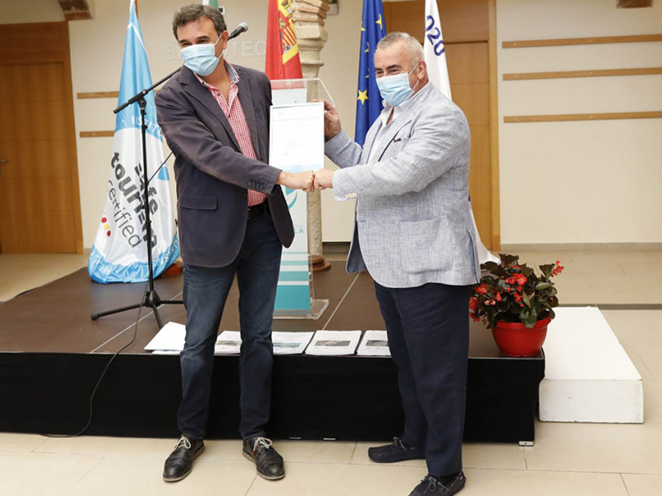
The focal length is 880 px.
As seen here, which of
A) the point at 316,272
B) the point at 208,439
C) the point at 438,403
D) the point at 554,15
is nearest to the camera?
the point at 438,403

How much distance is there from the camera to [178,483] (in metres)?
3.38

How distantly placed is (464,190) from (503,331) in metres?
0.83

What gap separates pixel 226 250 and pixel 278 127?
494 millimetres

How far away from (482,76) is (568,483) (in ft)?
19.2

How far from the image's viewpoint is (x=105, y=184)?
9.24 metres

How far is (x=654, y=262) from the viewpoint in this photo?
7.88 metres

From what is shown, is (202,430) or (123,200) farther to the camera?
(123,200)

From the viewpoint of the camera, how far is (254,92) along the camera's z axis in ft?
11.0

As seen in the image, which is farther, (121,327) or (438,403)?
(121,327)

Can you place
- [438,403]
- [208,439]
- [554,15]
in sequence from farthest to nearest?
1. [554,15]
2. [208,439]
3. [438,403]

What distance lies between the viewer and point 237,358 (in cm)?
369

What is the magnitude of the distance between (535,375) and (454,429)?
2.09ft

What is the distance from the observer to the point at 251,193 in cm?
331

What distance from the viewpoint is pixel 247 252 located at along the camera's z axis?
3.36 m

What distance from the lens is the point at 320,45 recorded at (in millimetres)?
6734

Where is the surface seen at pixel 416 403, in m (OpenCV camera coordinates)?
(0.32, 0.59, 3.34)

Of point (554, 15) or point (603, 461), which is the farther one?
point (554, 15)

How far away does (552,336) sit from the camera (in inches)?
171

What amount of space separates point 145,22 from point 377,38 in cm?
363

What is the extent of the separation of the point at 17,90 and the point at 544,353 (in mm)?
7155

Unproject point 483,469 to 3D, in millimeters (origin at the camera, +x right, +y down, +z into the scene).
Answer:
(589, 855, 3423)

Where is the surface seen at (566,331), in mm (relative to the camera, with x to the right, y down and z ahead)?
(1172, 419, 4446)
